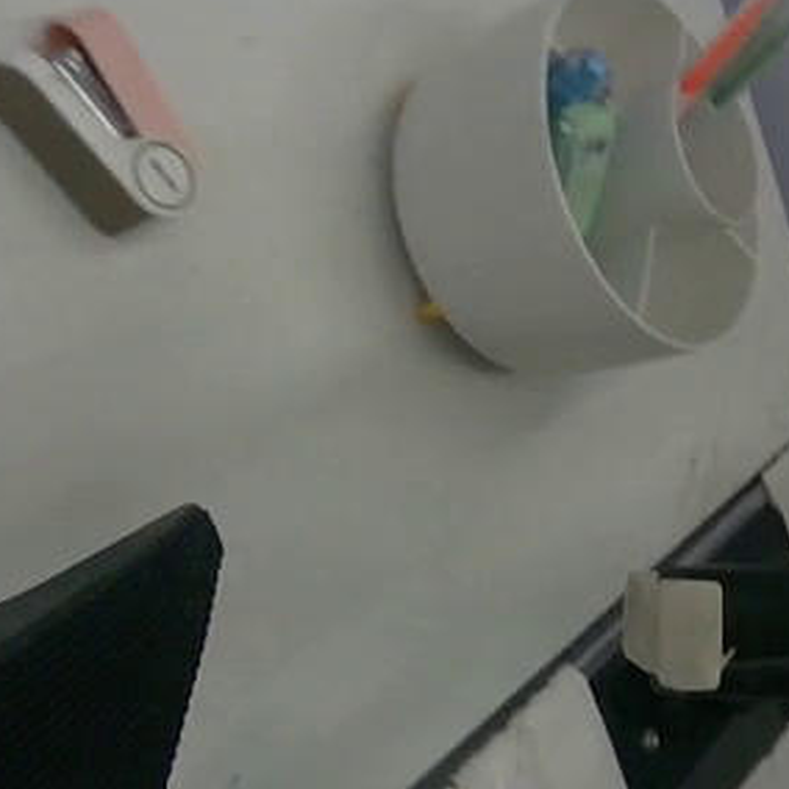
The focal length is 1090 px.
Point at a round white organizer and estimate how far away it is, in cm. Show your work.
Pixel: (554, 301)
Edges: (534, 3), (623, 362)
Apparent size = √((623 − 534)² + (362 − 3)²) = 370 px
True size ≈ 13.4 cm
Depth = focal length × true size / apparent size = 1090 × 13.4 / 370 = 39.5 cm
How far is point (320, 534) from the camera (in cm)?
38.1
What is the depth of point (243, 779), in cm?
34.0
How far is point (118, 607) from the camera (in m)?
0.12
